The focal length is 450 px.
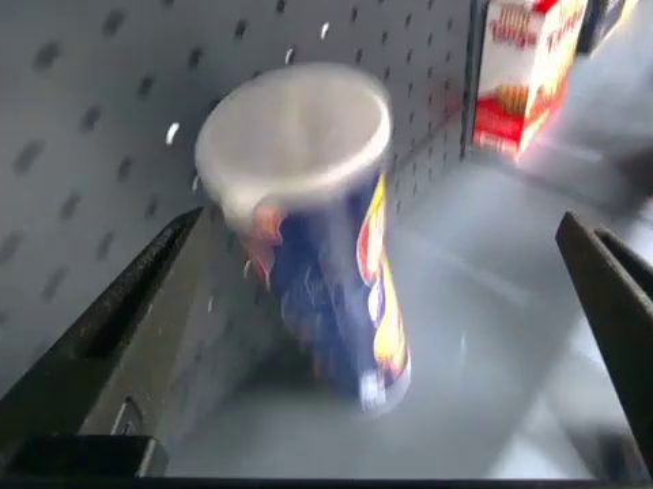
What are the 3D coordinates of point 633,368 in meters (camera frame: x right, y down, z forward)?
(0.062, 0.025, 0.086)

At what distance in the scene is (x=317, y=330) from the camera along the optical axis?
20.7 cm

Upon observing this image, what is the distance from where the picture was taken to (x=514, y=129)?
374 millimetres

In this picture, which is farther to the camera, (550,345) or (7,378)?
(550,345)

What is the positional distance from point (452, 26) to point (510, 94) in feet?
0.270

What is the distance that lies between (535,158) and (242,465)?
34.9 cm

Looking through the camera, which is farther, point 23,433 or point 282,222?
point 282,222

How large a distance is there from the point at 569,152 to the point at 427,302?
0.686 ft

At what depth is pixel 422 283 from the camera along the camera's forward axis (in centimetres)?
34.5

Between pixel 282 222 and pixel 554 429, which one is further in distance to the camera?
pixel 554 429

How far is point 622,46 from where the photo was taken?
0.493 metres

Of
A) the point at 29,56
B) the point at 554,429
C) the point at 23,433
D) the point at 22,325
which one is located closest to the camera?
the point at 23,433

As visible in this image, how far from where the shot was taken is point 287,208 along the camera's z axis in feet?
0.489

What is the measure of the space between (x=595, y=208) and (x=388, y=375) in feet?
0.804

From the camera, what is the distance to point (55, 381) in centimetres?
7.3

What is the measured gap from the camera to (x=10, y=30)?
13.7 centimetres

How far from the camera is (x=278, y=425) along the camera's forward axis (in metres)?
0.294

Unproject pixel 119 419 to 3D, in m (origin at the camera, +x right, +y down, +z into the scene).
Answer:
(-0.035, 0.029, 0.076)

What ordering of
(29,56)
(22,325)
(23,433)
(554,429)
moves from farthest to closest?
(554,429)
(22,325)
(29,56)
(23,433)

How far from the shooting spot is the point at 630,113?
16.83 inches

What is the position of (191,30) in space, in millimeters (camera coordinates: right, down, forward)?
(-52, -83, 177)

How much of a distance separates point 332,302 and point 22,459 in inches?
5.30

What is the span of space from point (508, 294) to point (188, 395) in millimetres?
235
